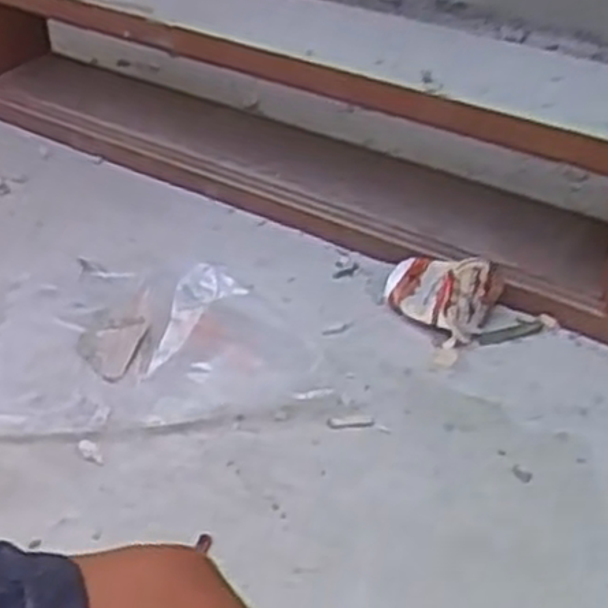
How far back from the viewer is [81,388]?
0.797 m

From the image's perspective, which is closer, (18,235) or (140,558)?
(140,558)

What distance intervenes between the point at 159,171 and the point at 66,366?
29.3 centimetres

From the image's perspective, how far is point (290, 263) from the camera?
3.032 ft

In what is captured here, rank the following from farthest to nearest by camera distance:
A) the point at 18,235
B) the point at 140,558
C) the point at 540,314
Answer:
the point at 18,235 > the point at 540,314 > the point at 140,558

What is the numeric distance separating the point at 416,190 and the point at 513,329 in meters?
0.177

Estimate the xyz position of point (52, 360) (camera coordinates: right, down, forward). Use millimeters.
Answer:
(-205, 46, 831)

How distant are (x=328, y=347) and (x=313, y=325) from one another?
1.15 inches

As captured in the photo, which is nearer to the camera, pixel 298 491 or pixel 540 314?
pixel 298 491

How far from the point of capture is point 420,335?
840 millimetres

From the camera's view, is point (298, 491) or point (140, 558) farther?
point (298, 491)

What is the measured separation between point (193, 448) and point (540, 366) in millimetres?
275

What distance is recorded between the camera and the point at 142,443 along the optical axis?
755 mm

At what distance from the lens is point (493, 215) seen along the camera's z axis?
0.928 metres

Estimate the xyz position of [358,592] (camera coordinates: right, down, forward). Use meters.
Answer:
(0.033, 0.178, 0.651)

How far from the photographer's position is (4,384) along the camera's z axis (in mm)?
803

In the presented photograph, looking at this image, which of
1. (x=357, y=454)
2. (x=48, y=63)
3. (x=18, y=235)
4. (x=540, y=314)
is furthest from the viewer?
(x=48, y=63)

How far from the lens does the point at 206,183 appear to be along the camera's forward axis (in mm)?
1012

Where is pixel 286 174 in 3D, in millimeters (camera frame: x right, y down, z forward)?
(-17, -123, 969)

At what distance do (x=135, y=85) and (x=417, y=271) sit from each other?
463mm

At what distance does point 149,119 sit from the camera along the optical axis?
1.059 m

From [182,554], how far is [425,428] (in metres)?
0.419

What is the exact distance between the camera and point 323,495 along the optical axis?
2.358 ft
